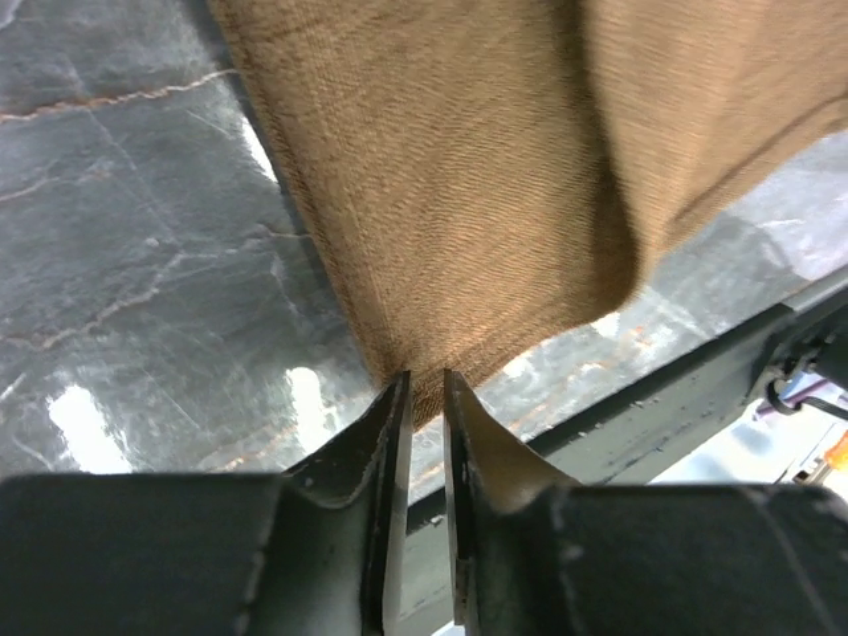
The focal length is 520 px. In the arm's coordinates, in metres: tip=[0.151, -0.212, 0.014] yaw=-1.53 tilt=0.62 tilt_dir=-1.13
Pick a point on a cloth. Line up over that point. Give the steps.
Cloth: pixel (496, 162)
Spot straight below the gripper: (415, 374)
Offset right in the image ≈ 0.025 m
Offset up in the image ≈ 0.059 m
Image right, in the arm's axes = (cos(yaw), sin(yaw)) = (cos(-1.53), sin(-1.53)) = (0.041, -0.999)
Image up, in the arm's axes = (-sin(yaw), cos(yaw)) = (0.999, 0.041)
Move = offset right × image right + offset up × image up = 0.025 × (0.041, -0.999) + 0.059 × (0.999, 0.041) = (0.060, -0.023) m
Target = tip + move = (0.151, -0.212) + (0.060, -0.023) = (0.211, -0.235) m
Distance to move = √(0.060² + (-0.023)²) = 0.064 m
Lined up already (within 0.02 m)? 0.064 ≥ 0.02, so no
